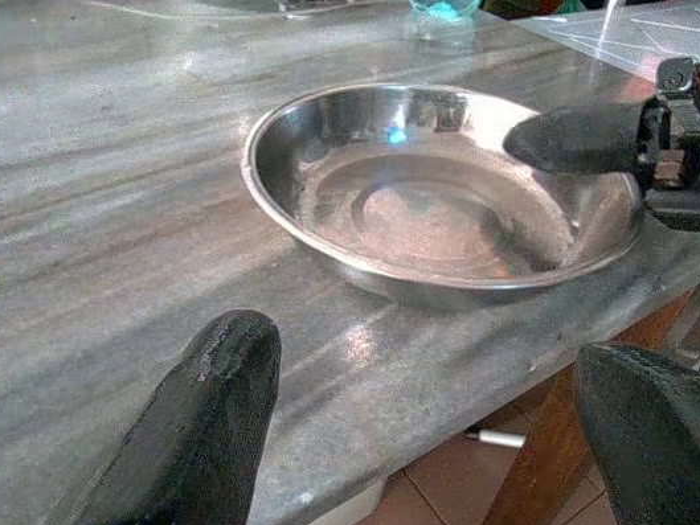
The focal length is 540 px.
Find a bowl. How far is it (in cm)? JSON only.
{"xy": [394, 179], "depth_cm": 26.3}
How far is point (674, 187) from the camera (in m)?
0.212
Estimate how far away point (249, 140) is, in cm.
22.1
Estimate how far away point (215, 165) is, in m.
0.261
